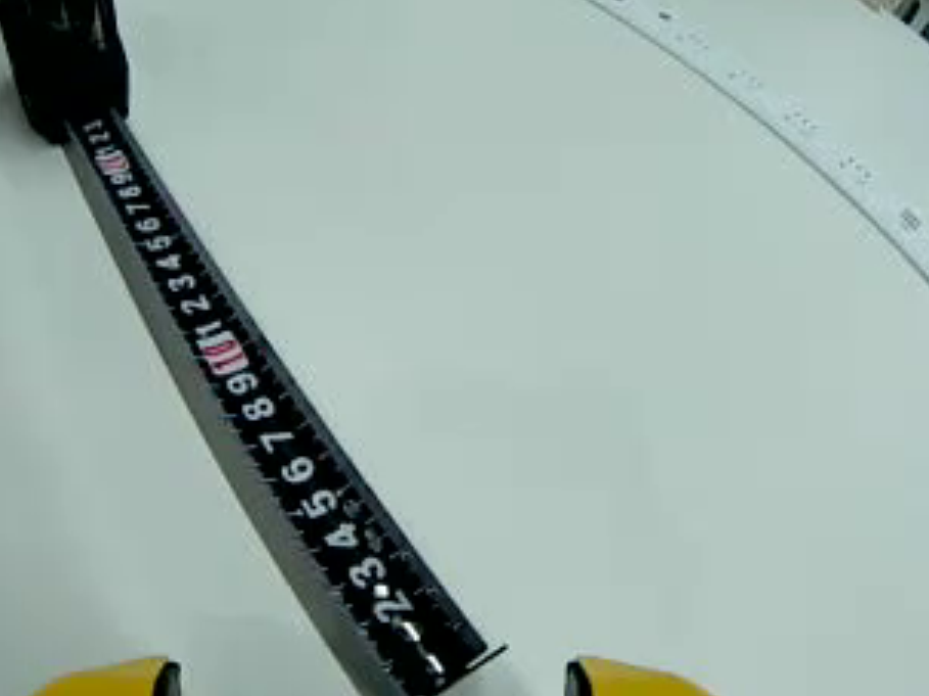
Range to the tape measure at (381, 608)? Tell me briefly. -> Around 13.6 centimeters.
Would a ruler show the tape measure at (381, 608) as wider than 1 centimeter? Return a boolean. -> True
